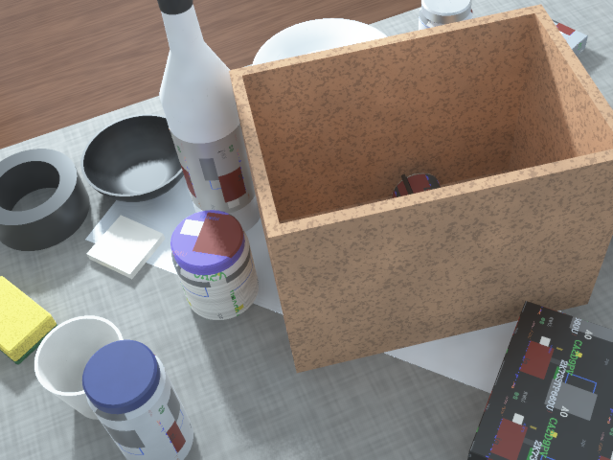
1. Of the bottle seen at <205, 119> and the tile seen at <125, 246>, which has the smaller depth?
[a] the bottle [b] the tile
[a] the bottle
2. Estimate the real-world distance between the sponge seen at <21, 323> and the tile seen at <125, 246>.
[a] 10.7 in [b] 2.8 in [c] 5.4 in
[c] 5.4 in
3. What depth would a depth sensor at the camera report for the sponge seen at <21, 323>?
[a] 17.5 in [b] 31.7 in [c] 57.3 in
[b] 31.7 in
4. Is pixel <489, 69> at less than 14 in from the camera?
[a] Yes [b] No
[b] No
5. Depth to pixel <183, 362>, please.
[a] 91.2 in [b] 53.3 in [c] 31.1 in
[c] 31.1 in
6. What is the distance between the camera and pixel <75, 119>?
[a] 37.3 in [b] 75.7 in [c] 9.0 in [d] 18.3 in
[b] 75.7 in
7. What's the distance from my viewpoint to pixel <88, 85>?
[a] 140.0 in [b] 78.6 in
[b] 78.6 in
